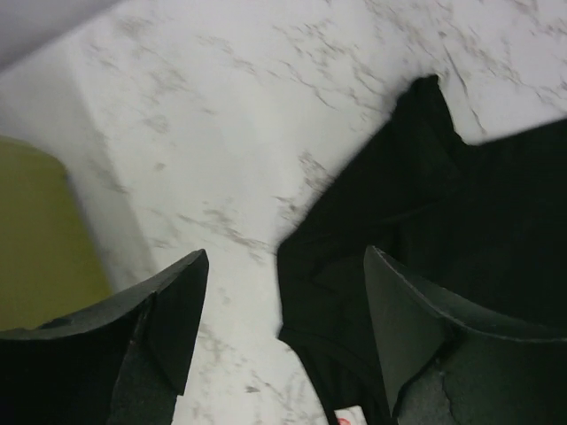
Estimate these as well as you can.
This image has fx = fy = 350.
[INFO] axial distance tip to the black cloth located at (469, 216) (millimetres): 114
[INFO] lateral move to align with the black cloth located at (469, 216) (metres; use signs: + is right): 0.164
